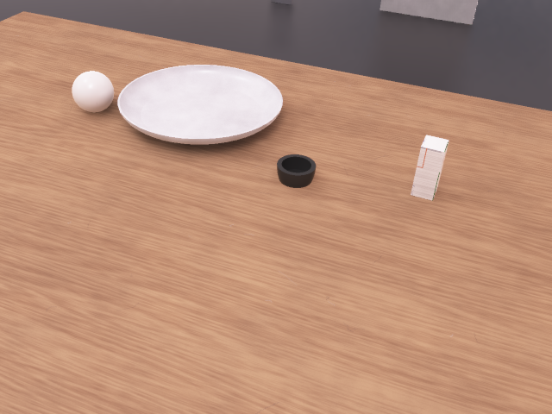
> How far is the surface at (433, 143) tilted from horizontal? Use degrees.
Approximately 1°
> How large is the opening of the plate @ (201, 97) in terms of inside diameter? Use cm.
Approximately 16.9 cm
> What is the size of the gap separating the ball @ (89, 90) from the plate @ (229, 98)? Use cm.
Approximately 0.8 cm
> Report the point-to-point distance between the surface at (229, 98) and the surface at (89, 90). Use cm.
Approximately 15.1 cm
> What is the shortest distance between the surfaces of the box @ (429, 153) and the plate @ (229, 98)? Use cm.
Approximately 15.3 cm
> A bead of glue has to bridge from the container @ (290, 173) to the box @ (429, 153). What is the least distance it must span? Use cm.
Approximately 8.8 cm
